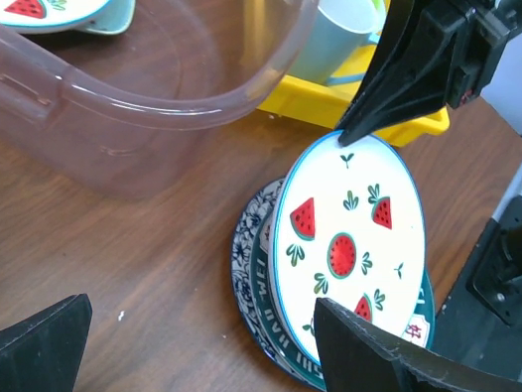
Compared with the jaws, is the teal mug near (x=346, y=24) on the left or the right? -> right
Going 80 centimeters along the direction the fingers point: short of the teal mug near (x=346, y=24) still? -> no
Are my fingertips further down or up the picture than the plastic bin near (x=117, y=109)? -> down
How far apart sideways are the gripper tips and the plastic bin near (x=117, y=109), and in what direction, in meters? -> left by 0.043 meters
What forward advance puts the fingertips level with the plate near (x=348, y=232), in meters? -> 0.152 meters
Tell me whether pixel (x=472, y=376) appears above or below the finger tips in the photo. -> below
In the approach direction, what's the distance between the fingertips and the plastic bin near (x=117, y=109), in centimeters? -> 9.7 centimeters
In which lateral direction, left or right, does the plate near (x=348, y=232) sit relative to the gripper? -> right
